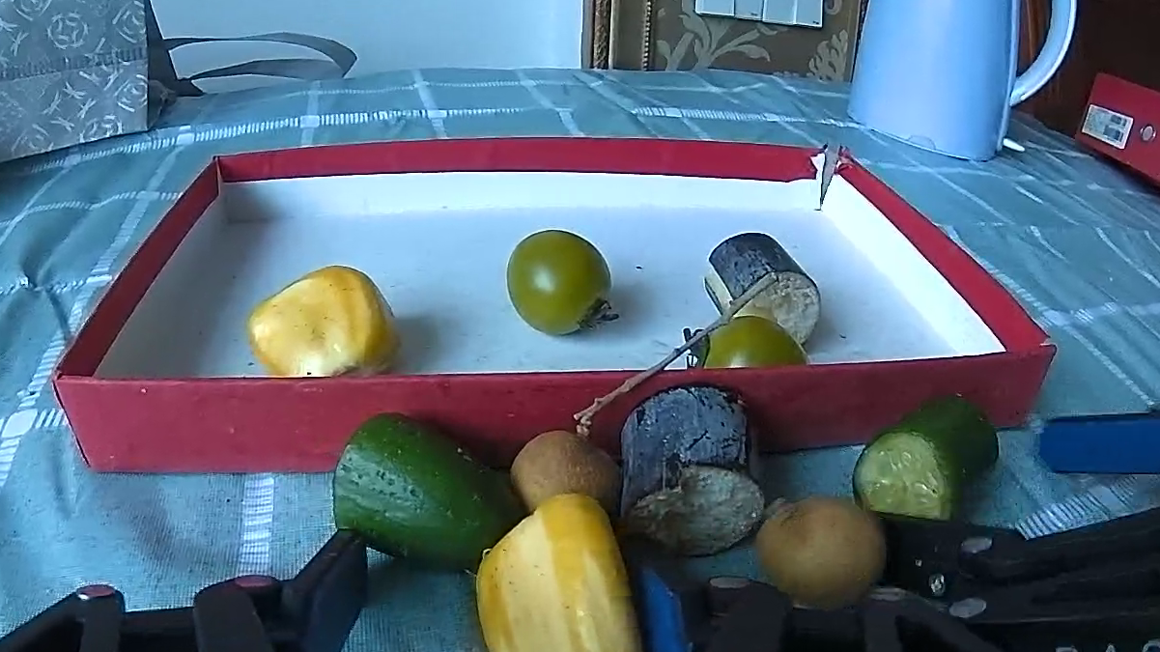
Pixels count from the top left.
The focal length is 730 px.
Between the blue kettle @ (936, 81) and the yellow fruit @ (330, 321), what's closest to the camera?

the yellow fruit

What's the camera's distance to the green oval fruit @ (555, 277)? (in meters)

0.235 m

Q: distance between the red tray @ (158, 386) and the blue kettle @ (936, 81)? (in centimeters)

61.3 cm

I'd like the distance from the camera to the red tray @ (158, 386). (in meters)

0.176 m

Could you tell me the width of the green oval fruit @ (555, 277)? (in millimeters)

35 mm

